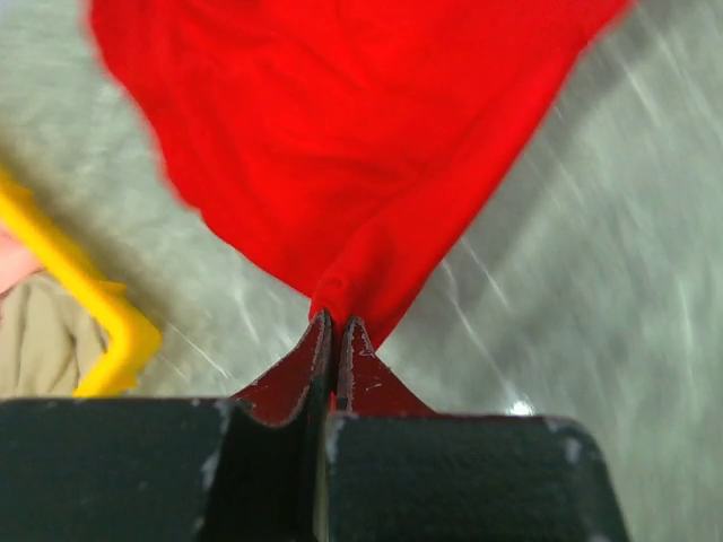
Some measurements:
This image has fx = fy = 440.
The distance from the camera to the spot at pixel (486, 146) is 25.2 cm.
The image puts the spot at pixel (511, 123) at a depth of 25.3 cm.
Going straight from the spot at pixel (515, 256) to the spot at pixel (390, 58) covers 16.1 cm.
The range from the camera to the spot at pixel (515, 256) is 30.0 cm.
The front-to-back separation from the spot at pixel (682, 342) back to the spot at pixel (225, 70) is 5.1 cm.
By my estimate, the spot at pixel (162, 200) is 35.2 cm from the camera.
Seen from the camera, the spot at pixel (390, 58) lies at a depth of 30.4 cm.
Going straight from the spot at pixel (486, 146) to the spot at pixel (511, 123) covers 2.0 cm.
